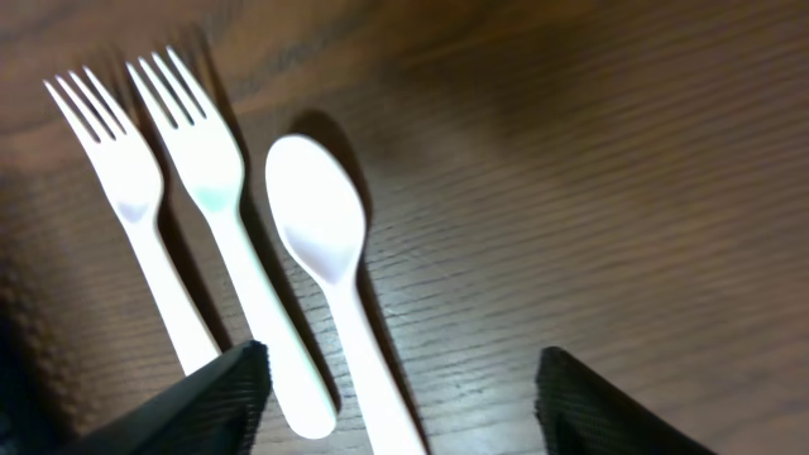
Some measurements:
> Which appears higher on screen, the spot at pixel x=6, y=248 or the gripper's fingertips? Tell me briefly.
In the 2D image, the spot at pixel x=6, y=248 appears higher than the gripper's fingertips.
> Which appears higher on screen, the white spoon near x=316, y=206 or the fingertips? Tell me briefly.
The white spoon near x=316, y=206 is higher in the image.
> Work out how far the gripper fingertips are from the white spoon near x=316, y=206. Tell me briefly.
It's 76 mm.
